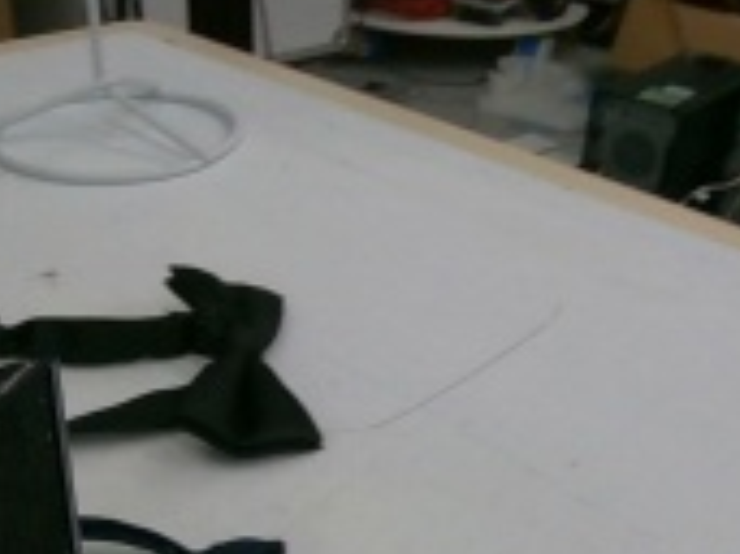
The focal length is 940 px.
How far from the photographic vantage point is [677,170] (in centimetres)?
165.6

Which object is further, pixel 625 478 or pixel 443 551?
pixel 625 478

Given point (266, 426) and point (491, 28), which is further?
point (491, 28)

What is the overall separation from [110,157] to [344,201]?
0.429 ft

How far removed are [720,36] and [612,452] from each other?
2.401 metres

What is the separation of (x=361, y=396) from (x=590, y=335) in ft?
0.327

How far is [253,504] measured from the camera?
273 mm

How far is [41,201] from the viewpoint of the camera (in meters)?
0.453

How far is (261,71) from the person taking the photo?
0.653 meters

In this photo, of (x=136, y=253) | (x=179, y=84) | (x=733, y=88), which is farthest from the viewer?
(x=733, y=88)

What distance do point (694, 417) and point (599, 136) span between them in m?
1.424

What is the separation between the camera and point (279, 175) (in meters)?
0.494

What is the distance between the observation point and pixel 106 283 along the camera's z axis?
0.386 metres

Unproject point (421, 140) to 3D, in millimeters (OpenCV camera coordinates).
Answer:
(30, -77, 546)

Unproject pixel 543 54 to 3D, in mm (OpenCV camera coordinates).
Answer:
(528, -672, 2927)

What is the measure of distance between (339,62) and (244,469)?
2.765 m

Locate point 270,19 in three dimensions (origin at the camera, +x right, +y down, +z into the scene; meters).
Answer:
(-0.259, -0.668, 2.534)

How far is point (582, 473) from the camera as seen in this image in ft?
0.954

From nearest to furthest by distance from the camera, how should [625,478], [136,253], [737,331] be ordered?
[625,478], [737,331], [136,253]

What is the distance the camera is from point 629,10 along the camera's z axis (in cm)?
265.9

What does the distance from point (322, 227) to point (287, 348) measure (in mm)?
104

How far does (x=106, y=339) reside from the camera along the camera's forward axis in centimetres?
32.9

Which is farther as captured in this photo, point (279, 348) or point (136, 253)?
point (136, 253)
